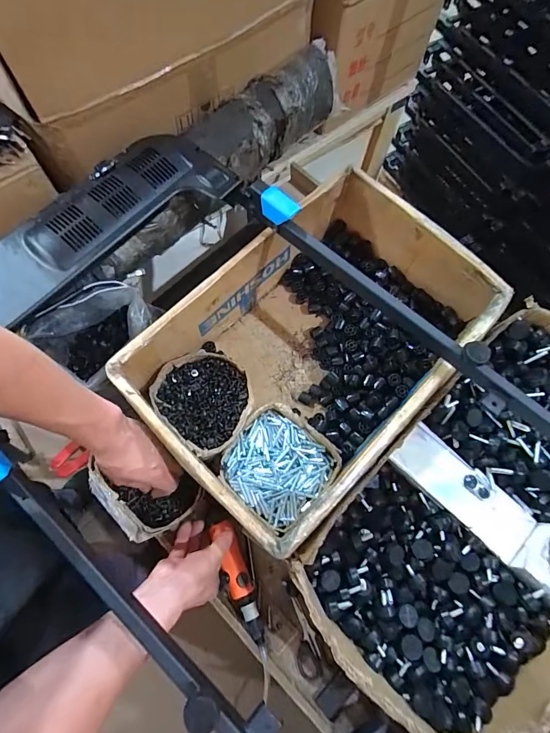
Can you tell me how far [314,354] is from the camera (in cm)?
70.1

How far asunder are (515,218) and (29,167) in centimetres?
122.8

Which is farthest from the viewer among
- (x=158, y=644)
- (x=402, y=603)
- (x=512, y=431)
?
(x=512, y=431)

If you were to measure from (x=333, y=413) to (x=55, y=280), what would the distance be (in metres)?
0.46

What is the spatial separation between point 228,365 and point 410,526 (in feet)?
1.23

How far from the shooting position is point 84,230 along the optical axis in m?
0.50

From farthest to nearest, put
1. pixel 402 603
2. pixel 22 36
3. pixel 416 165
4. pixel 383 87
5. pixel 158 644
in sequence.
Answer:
1. pixel 416 165
2. pixel 383 87
3. pixel 402 603
4. pixel 22 36
5. pixel 158 644

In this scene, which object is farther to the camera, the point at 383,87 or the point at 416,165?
the point at 416,165

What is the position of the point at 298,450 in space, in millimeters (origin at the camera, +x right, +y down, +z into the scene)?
(37, 133, 594)

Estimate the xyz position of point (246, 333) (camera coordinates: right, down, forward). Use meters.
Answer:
(-0.055, -0.064, 0.720)

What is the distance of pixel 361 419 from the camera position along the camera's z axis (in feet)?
2.07

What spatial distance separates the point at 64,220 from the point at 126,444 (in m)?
0.31

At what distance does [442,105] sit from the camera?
1.22 m

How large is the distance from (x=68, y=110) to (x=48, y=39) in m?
0.08

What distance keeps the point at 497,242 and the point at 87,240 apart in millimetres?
1199

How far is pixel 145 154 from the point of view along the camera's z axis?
540mm

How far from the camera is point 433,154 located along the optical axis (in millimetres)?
1384

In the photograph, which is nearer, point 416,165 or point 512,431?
point 512,431

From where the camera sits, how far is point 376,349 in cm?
66.4

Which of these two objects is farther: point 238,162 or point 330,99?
point 330,99

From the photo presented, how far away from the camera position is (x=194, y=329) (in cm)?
61.9

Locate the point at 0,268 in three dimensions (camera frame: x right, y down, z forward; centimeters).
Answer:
(-35.9, -12.9, 49.1)

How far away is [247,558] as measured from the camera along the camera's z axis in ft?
2.03
